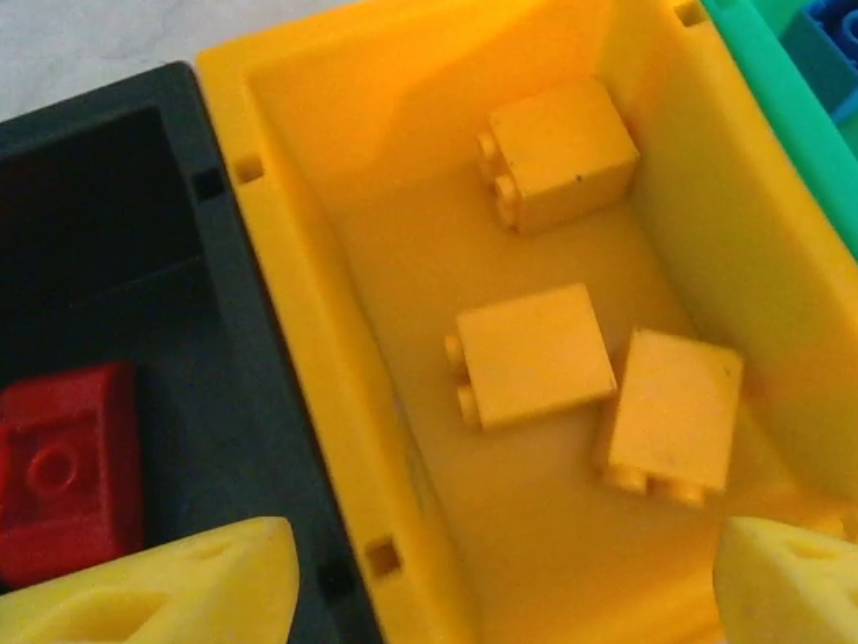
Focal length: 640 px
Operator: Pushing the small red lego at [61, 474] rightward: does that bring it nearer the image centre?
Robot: Yes.
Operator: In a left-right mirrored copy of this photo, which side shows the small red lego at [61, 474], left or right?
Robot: Right.
